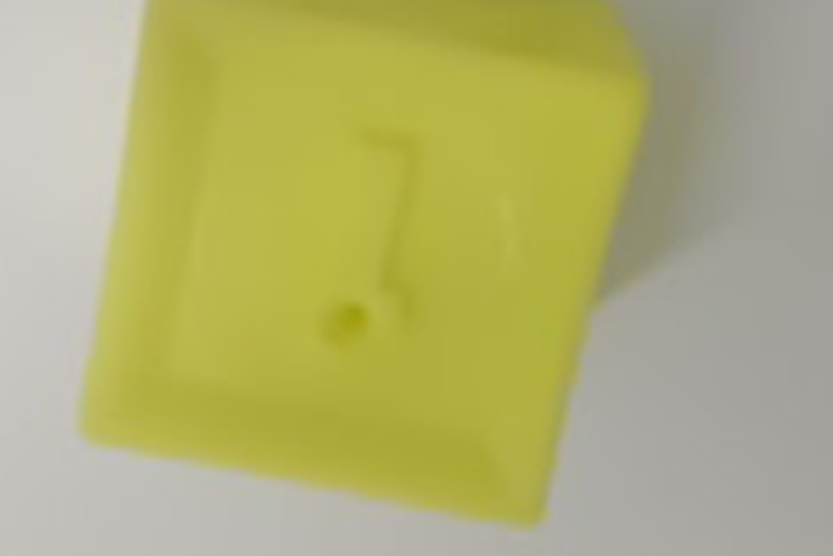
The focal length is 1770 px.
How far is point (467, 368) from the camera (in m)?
0.197
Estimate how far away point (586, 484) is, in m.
0.256
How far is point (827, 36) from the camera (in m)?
0.238
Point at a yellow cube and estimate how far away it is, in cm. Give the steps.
Location: (379, 145)
Endpoints: (129, 173), (599, 266)
Size in the image = sqrt((599 - 129)^2 + (266 - 173)^2) = 479 px
Actual size ≈ 5.2 cm
Distance from the camera = focal length * actual size / size in the image = 1770 * 5.2 / 479 = 19.2 cm
